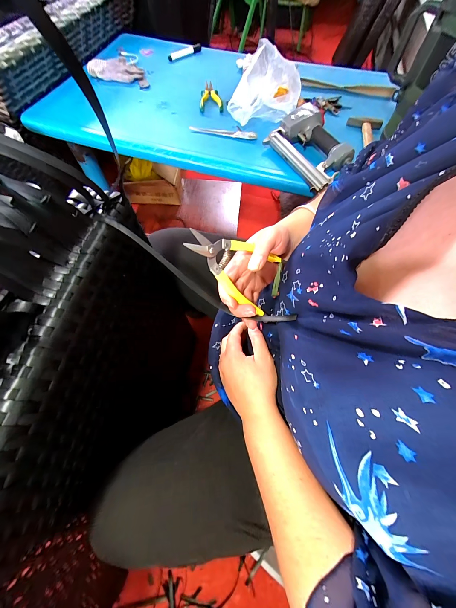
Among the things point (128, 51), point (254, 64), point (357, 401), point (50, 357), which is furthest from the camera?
point (128, 51)

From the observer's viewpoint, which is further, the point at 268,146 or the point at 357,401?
the point at 268,146

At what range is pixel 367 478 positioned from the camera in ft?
0.47

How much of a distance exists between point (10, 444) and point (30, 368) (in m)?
0.06

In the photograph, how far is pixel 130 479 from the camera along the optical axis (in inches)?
13.61

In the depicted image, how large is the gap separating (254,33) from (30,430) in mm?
2871

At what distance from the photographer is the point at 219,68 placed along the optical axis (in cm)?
75.6

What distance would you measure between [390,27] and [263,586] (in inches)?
108.12

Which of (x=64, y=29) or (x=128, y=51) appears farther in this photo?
(x=128, y=51)

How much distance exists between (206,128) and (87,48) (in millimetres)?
615

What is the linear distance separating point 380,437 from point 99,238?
29.8 centimetres

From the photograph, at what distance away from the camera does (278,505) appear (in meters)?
0.25

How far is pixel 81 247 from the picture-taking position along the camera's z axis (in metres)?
0.26

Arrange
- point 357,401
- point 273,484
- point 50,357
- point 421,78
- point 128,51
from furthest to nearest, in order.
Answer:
point 128,51, point 421,78, point 273,484, point 50,357, point 357,401

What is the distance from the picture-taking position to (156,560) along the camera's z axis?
1.086 feet

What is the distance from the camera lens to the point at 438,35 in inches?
16.07

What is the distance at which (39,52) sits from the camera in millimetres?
621

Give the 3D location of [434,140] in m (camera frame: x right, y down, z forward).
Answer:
(0.178, -0.142, 0.192)

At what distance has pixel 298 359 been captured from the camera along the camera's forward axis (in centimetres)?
23.2

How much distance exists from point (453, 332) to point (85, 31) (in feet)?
4.11

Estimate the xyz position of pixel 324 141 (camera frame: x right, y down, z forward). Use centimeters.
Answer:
(26.0, -43.6, 60.2)

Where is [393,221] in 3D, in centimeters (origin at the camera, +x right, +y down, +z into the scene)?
(13.8, -6.9, 19.1)
